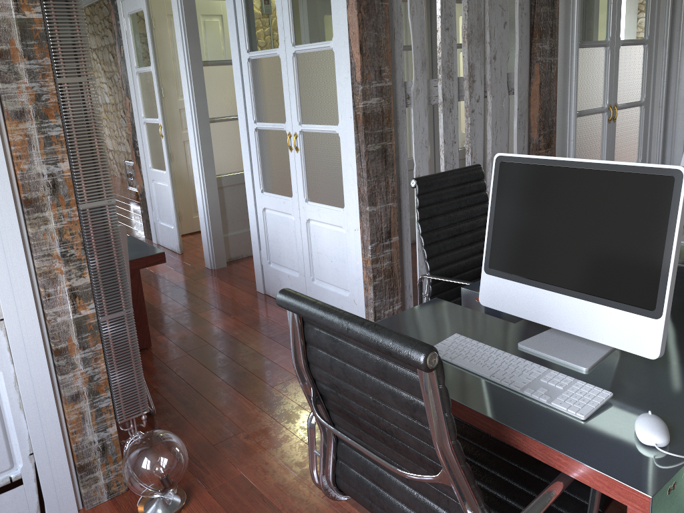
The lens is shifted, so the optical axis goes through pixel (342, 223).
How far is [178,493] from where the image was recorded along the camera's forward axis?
2.14 metres

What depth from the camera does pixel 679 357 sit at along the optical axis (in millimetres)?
1426

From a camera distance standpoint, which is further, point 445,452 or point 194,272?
point 194,272

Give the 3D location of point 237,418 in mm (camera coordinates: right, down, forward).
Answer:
(-464, 866, 2625)

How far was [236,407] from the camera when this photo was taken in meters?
2.72

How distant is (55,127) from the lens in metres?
1.86

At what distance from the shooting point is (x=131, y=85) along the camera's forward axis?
529 cm

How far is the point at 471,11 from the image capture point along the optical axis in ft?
9.48

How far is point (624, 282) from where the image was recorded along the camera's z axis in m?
1.32

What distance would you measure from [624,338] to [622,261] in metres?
0.17

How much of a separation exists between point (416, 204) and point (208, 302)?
7.01 feet

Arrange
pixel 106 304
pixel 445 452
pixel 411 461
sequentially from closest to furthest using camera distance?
pixel 445 452 < pixel 411 461 < pixel 106 304

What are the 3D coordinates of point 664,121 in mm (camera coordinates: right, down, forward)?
(2333, -733, 4272)

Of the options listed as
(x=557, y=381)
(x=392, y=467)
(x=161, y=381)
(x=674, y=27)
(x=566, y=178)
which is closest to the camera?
(x=392, y=467)

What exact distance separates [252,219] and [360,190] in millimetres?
1563

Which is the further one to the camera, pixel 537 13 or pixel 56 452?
pixel 537 13

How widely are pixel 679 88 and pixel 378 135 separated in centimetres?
281

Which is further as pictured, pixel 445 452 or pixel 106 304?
pixel 106 304

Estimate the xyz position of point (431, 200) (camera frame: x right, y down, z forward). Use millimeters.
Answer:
(363, -93, 2409)

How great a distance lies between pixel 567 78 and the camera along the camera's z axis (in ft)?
11.2

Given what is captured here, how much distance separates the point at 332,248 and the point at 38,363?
1753 millimetres

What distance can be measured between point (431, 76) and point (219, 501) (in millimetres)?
3796

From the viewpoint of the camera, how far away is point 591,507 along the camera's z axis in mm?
1231
